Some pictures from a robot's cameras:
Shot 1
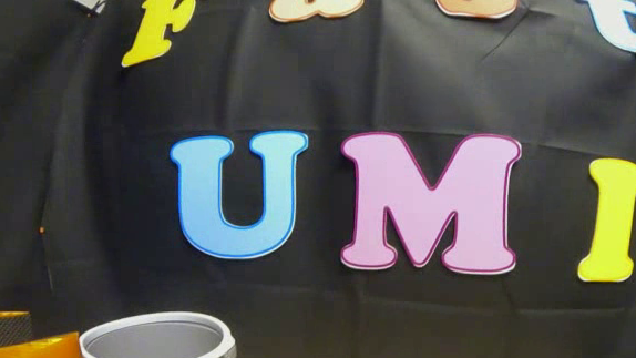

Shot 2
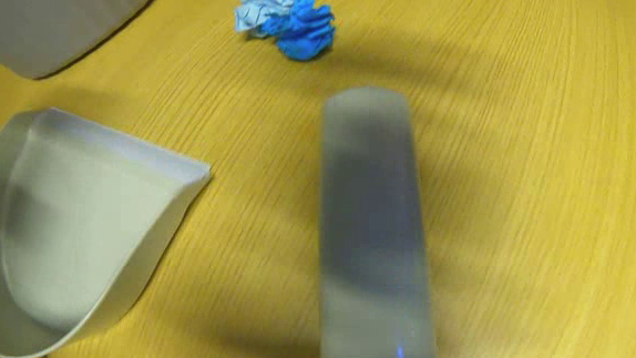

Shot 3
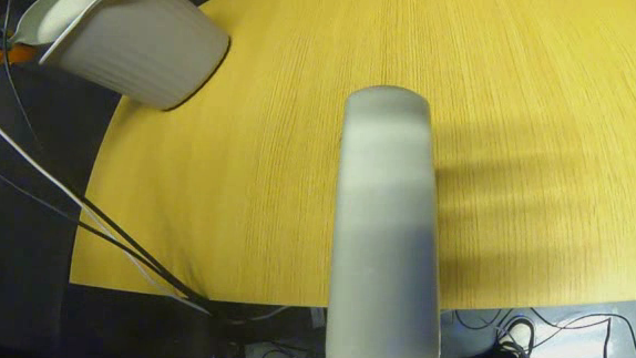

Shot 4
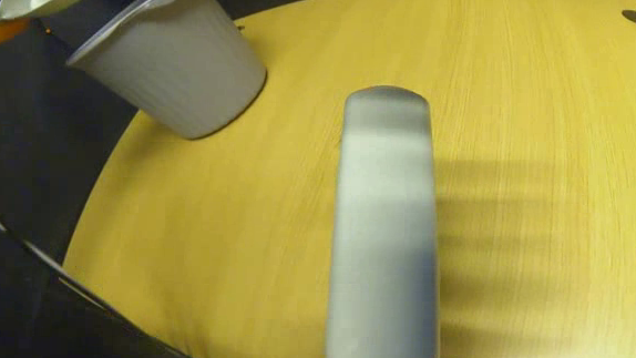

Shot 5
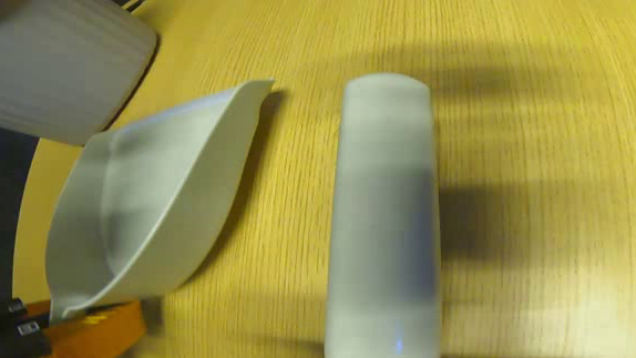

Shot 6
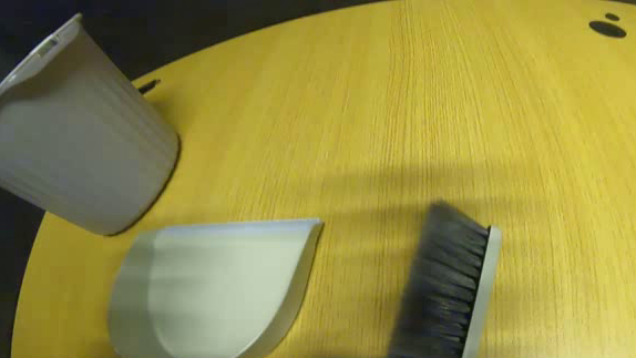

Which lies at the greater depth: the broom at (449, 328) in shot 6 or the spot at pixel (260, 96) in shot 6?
the spot at pixel (260, 96) in shot 6
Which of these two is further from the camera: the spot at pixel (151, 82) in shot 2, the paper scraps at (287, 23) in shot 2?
the spot at pixel (151, 82) in shot 2
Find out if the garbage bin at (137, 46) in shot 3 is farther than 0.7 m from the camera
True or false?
false
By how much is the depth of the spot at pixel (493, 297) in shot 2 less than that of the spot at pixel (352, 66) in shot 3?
0.214 m
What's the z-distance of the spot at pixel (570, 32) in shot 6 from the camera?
about 0.317 m
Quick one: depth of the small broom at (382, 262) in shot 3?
about 0.094 m
